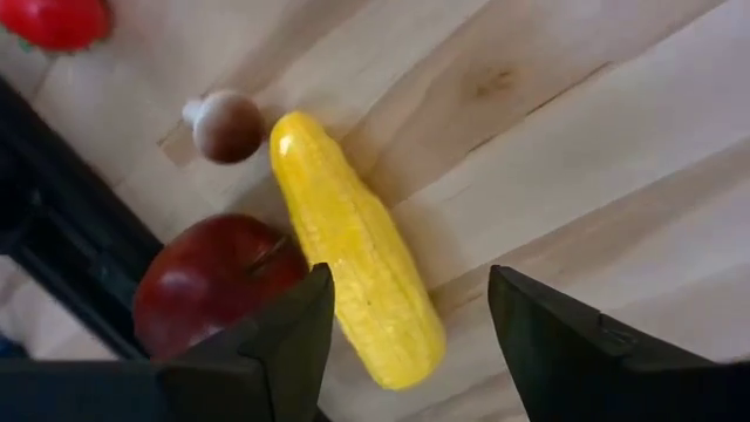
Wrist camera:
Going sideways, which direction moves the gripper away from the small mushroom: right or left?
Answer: Right
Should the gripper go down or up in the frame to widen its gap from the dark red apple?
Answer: Up
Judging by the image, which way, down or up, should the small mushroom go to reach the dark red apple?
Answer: Down
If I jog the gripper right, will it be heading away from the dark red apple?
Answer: Yes
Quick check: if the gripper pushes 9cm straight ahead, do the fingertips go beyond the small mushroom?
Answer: Yes
